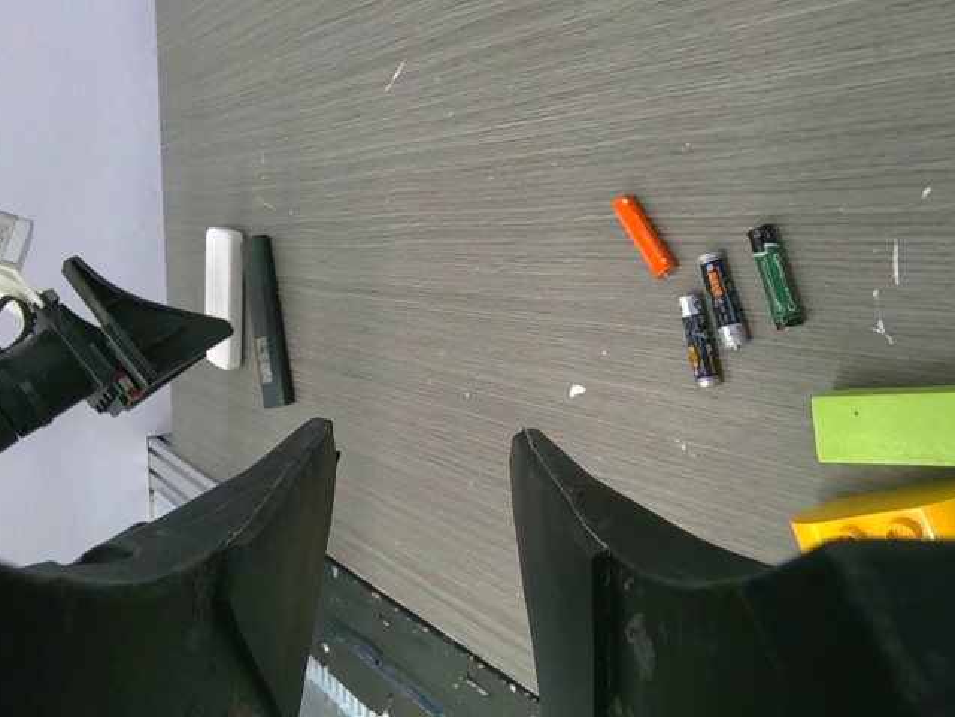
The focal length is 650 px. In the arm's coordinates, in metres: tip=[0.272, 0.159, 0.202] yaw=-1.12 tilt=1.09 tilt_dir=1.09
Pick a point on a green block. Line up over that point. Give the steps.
Green block: at (890, 426)
Spot straight below the gripper: (759, 375)
Gap right in the picture ≈ 0.054 m
Gap up in the picture ≈ -0.010 m
Picture right, in the arm's axes = (cos(yaw), sin(yaw)) = (cos(-1.12), sin(-1.12)) = (0.436, -0.900)
Picture up, in the arm's axes = (-sin(yaw), cos(yaw)) = (0.900, 0.436)
Move = gap right · picture right + gap up · picture up = 0.054 · (0.436, -0.900) + (-0.010) · (0.900, 0.436) = (0.015, -0.053) m
New position = tip + move = (0.272, 0.159) + (0.015, -0.053) = (0.287, 0.106) m
Length of the move = √(0.015² + (-0.053)²) = 0.055 m
Lined up before moving (within 0.02 m)? 0.055 ≥ 0.02, so no
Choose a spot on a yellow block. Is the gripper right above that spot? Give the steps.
Yellow block: at (943, 511)
Spot straight below the gripper: (759, 375)
Gap right in the picture ≈ 0.072 m
Gap up in the picture ≈ -0.034 m
Picture right, in the arm's axes = (cos(yaw), sin(yaw)) = (cos(-1.12), sin(-1.12)) = (0.436, -0.900)
Picture up, in the arm's axes = (-sin(yaw), cos(yaw)) = (0.900, 0.436)
Move = gap right · picture right + gap up · picture up = 0.072 · (0.436, -0.900) + (-0.034) · (0.900, 0.436) = (0.001, -0.080) m
New position = tip + move = (0.272, 0.159) + (0.001, -0.080) = (0.273, 0.079) m
Length of the move = √(0.001² + (-0.080)²) = 0.080 m
Lined up (within 0.02 m)? 0.080 ≥ 0.02, so no
